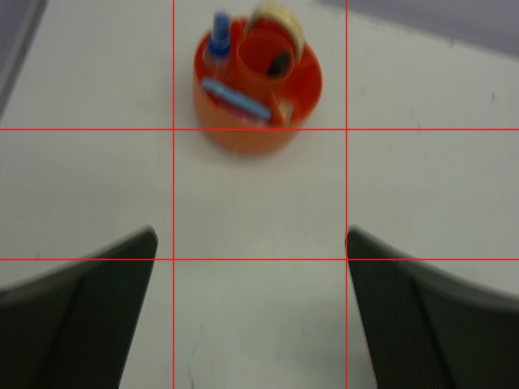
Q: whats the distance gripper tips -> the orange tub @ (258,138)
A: About 0.224 meters from the orange tub @ (258,138).
